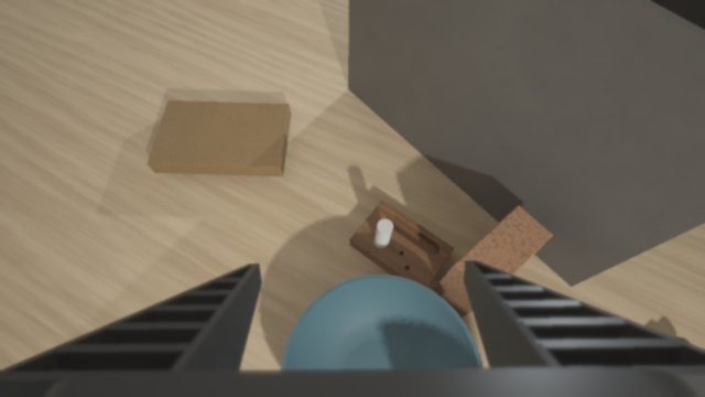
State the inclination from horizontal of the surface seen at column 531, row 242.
0 deg

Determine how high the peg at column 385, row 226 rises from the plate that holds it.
3.4 cm

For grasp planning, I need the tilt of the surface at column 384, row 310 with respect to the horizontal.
44 deg

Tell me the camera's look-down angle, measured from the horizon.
63 deg

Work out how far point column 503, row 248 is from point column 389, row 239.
9.2 cm

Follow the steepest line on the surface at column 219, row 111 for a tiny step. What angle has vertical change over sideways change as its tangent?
0 deg

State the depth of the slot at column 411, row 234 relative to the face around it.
1.0 cm

